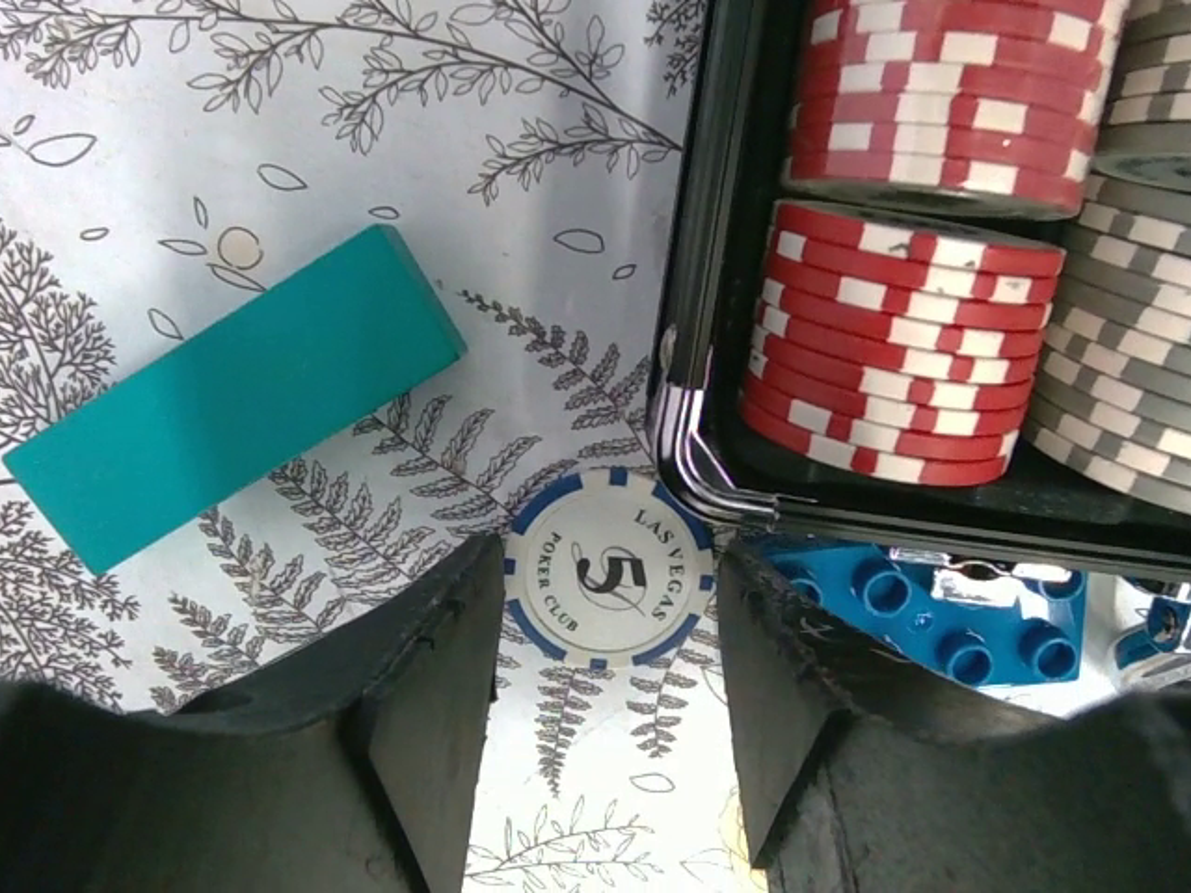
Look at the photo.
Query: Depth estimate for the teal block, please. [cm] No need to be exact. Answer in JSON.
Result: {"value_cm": 13}
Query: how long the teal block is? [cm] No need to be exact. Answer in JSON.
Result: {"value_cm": 8}
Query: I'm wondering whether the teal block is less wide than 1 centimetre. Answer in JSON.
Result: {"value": false}
